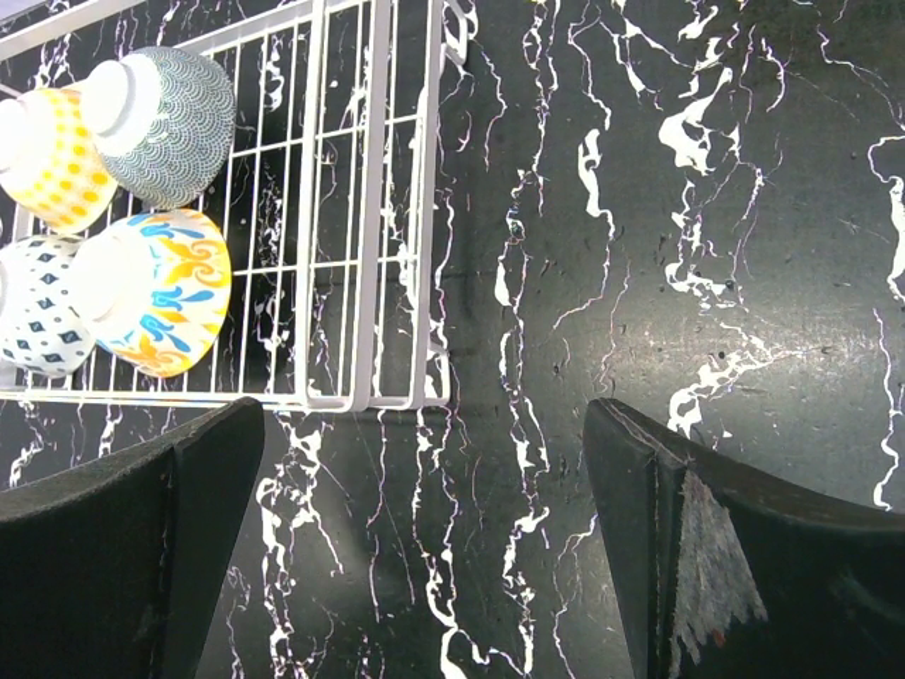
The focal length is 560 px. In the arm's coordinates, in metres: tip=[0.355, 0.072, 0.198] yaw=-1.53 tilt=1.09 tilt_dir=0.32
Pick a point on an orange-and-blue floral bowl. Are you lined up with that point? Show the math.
Orange-and-blue floral bowl: at (156, 290)
Where the gripper would land, going straight down: (580, 417)
Error right in the image ≈ -0.238 m
Error up in the image ≈ 0.077 m
Image right, in the arm's axes = (cos(yaw), sin(yaw)) = (cos(-1.53), sin(-1.53)) = (0.041, -0.999)
Image up, in the arm's axes = (-sin(yaw), cos(yaw)) = (0.999, 0.041)
Move = error right · image right + error up · image up = -0.238 · (0.041, -0.999) + 0.077 · (0.999, 0.041) = (0.067, 0.241) m
Goal = tip + move = (0.355, 0.072) + (0.067, 0.241) = (0.422, 0.313) m
Length of the move = √(0.067² + 0.241²) = 0.250 m
Lined up (within 0.02 m)? 0.250 ≥ 0.02, so no
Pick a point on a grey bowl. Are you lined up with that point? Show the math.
Grey bowl: at (177, 120)
Where the gripper would land, going straight down: (580, 417)
Error right in the image ≈ -0.234 m
Error up in the image ≈ 0.190 m
Image right, in the arm's axes = (cos(yaw), sin(yaw)) = (cos(-1.53), sin(-1.53)) = (0.041, -0.999)
Image up, in the arm's axes = (-sin(yaw), cos(yaw)) = (0.999, 0.041)
Move = error right · image right + error up · image up = -0.234 · (0.041, -0.999) + 0.190 · (0.999, 0.041) = (0.180, 0.242) m
Goal = tip + move = (0.355, 0.072) + (0.180, 0.242) = (0.535, 0.314) m
Length of the move = √(0.180² + 0.242²) = 0.302 m
Lined up (within 0.02 m)? 0.302 ≥ 0.02, so no
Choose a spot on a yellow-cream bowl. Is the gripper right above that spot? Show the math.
Yellow-cream bowl: at (50, 156)
Where the gripper would land, going straight down: (580, 417)
Error right in the image ≈ -0.361 m
Error up in the image ≈ 0.190 m
Image right, in the arm's axes = (cos(yaw), sin(yaw)) = (cos(-1.53), sin(-1.53)) = (0.041, -0.999)
Image up, in the arm's axes = (-sin(yaw), cos(yaw)) = (0.999, 0.041)
Move = error right · image right + error up · image up = -0.361 · (0.041, -0.999) + 0.190 · (0.999, 0.041) = (0.175, 0.368) m
Goal = tip + move = (0.355, 0.072) + (0.175, 0.368) = (0.530, 0.440) m
Length of the move = √(0.175² + 0.368²) = 0.407 m
Lined up (within 0.02 m)? 0.407 ≥ 0.02, so no
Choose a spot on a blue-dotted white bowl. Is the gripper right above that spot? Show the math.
Blue-dotted white bowl: at (36, 304)
Where the gripper would land, going straight down: (580, 417)
Error right in the image ≈ -0.365 m
Error up in the image ≈ 0.080 m
Image right, in the arm's axes = (cos(yaw), sin(yaw)) = (cos(-1.53), sin(-1.53)) = (0.041, -0.999)
Image up, in the arm's axes = (-sin(yaw), cos(yaw)) = (0.999, 0.041)
Move = error right · image right + error up · image up = -0.365 · (0.041, -0.999) + 0.080 · (0.999, 0.041) = (0.065, 0.368) m
Goal = tip + move = (0.355, 0.072) + (0.065, 0.368) = (0.420, 0.440) m
Length of the move = √(0.065² + 0.368²) = 0.374 m
Lined up (within 0.02 m)? 0.374 ≥ 0.02, so no
